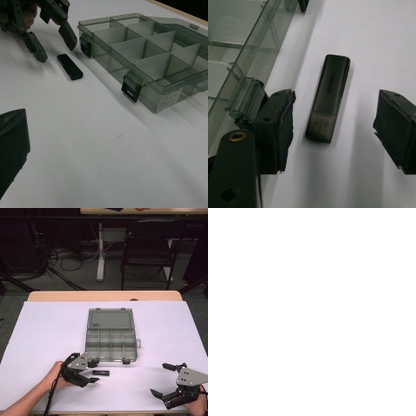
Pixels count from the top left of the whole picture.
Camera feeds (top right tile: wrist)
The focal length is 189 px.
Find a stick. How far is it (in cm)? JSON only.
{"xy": [327, 98], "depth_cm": 12.1}
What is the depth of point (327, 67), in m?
0.132
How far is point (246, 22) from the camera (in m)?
0.132
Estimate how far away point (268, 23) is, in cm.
11.9
